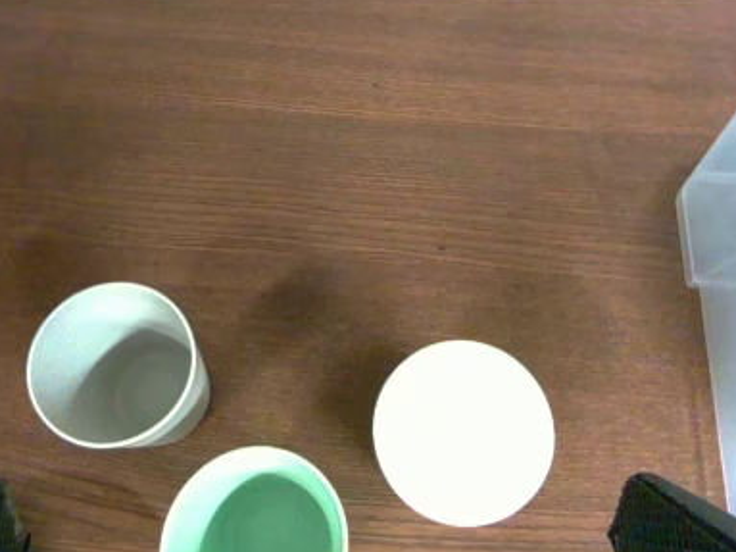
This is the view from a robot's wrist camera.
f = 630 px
Prompt: If air were blown at the mint green cup at x=256, y=527 from the outside inward toward the photo's middle, which way would the mint green cup at x=256, y=527 be pushed, left or right?
Response: Right.

Prompt: Pulling the white cup at x=120, y=391 toward the side edge of the photo it's farthest from: right or left?
Response: Right.

Prompt: With y measured upward from the image's bottom edge, is the y of the mint green cup at x=256, y=527 greater than the y of the white cup at x=120, y=391?
Response: No.

Prompt: To set a cup at the far right of the pair in the image, next to which object should it go, the white cup at x=120, y=391 or the mint green cup at x=256, y=527?
Response: The mint green cup.

